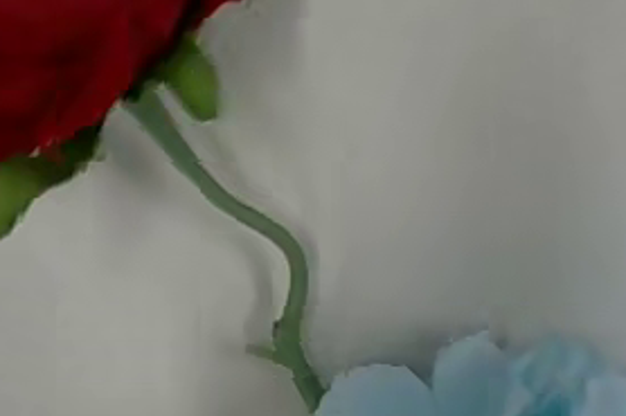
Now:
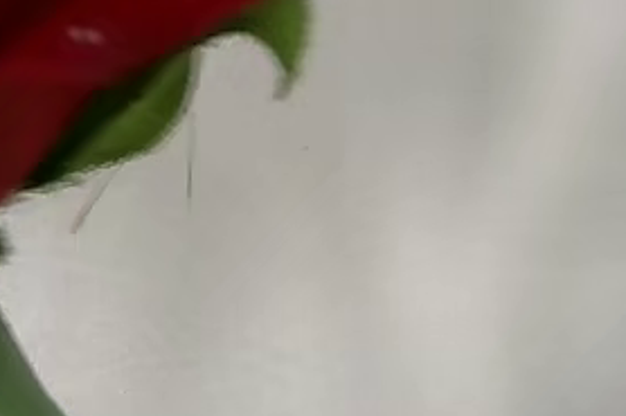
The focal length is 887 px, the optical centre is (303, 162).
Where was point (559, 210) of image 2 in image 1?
[435, 56]
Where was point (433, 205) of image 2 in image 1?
[362, 68]
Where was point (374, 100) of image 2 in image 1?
[316, 7]
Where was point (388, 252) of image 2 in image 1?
[340, 104]
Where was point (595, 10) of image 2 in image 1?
out of view
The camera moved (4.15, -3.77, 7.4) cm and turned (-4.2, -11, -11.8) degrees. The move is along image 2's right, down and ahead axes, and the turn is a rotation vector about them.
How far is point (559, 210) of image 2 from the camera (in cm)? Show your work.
In image 1: (435, 56)
Lens distortion: small
Without the rotation = (435, 56) rotated by (4.2, 11, 11.8) degrees = (645, 32)
Shift in y = 32 - 210 = -178 px
Pixels from centre = 32 - 162 = -130 px
Depth = (focal length · move down - pixels from centre · move ahead) / shift = (887 · (-3.77) - (-130) · 7.4) / (-178) = (-3343.99 - (-962)) / (-178) = -2381.99 / (-178) = 13.4 cm
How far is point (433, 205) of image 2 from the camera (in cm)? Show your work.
In image 1: (362, 68)
Lens distortion: small
Without the rotation = (362, 68) rotated by (4.2, 11, 11.8) degrees = (564, 30)
Shift in y = 30 - 205 = -175 px
Pixels from centre = 30 - 162 = -132 px
Depth = (focal length · move down - pixels from centre · move ahead) / shift = (887 · (-3.77) - (-132) · 7.4) / (-175) = (-3343.99 - (-976.8)) / (-175) = -2367.19 / (-175) = 13.5 cm
